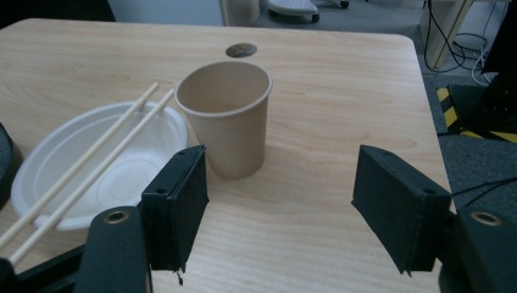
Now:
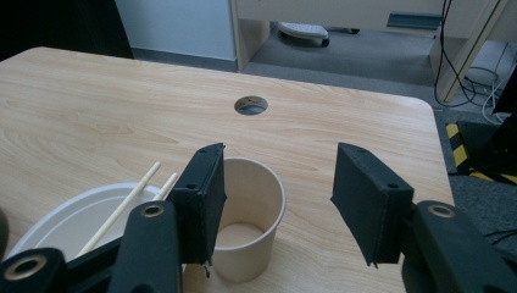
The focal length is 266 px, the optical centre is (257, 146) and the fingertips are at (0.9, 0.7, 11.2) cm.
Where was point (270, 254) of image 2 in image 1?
[263, 155]
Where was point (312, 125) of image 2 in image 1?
[300, 61]
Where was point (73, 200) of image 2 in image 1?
[71, 122]
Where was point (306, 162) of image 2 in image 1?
[295, 89]
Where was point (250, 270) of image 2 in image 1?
[245, 165]
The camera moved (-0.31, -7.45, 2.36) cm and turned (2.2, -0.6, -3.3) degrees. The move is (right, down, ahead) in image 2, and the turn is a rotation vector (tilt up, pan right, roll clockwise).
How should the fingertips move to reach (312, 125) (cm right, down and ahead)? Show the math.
In image 1: (300, 61)
Lens distortion: small
Corrected for the turn = (300, 61) rotated by (-2.2, 0.6, 3.3) degrees = (307, 75)
Disparity in y = 75 - 125 = -50 px
Pixels from centre = 75 - 146 = -71 px
Depth = (focal length · move down - pixels from centre · move ahead) / disparity = (266 · (-7.45) - (-71) · 2.36) / (-50) = (-1981.7 - (-167.56)) / (-50) = -1814.14 / (-50) = 36.3 cm
Right of the camera = (x - centre x) · depth / focal length = (312 - 257) · 36.3 / 266 = 7.5 cm
Down from the camera = (y - centre y) · depth / focal length = (125 - 146) · 36.3 / 266 = -2.9 cm
Offset = (right, down, depth) - fingertips = (7.5, -2.9, 36.3) - (0.9, 0.7, 11.2) = (6.6, -3.6, 25.1) cm
Would closing now pinch that exact spot? no
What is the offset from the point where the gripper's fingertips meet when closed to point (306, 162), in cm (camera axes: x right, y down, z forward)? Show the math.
In image 1: (295, 89)
Lens distortion: small
Corrected for the turn = (295, 89) rotated by (-2.2, 0.6, 3.3) degrees = (300, 102)
Disparity in y = 102 - 162 = -60 px
Pixels from centre = 102 - 146 = -44 px
Depth = (focal length · move down - pixels from centre · move ahead) / disparity = (266 · (-7.45) - (-44) · 2.36) / (-60) = (-1981.7 - (-103.84)) / (-60) = -1877.86 / (-60) = 31.3 cm
Right of the camera = (x - centre x) · depth / focal length = (306 - 257) · 31.3 / 266 = 5.8 cm
Down from the camera = (y - centre y) · depth / focal length = (162 - 146) · 31.3 / 266 = 1.9 cm
Offset = (right, down, depth) - fingertips = (5.8, 1.9, 31.3) - (0.9, 0.7, 11.2) = (4.9, 1.2, 20.1) cm
Would closing now pinch that exact spot? no
